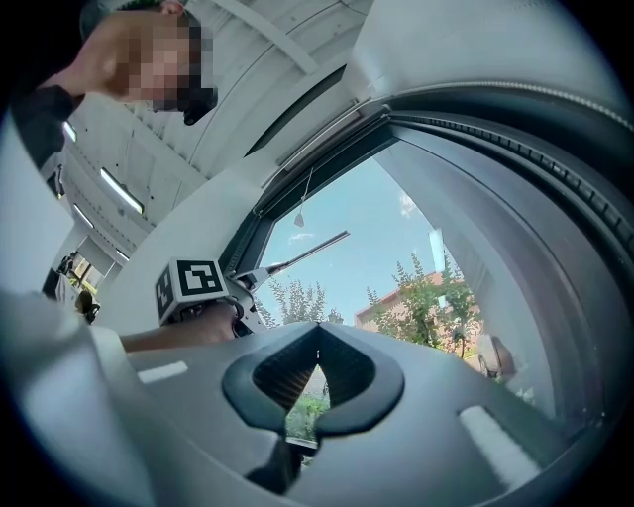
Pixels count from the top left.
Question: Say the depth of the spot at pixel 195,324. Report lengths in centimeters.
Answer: 13.4 centimeters.

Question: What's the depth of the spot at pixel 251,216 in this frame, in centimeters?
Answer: 66.2 centimeters.

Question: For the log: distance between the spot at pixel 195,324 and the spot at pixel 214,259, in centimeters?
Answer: 8.9 centimeters.

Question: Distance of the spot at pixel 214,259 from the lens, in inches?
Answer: 7.3 inches.

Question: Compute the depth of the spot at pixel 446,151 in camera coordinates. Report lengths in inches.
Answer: 7.5 inches.

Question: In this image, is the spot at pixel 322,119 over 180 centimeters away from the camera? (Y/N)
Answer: N.

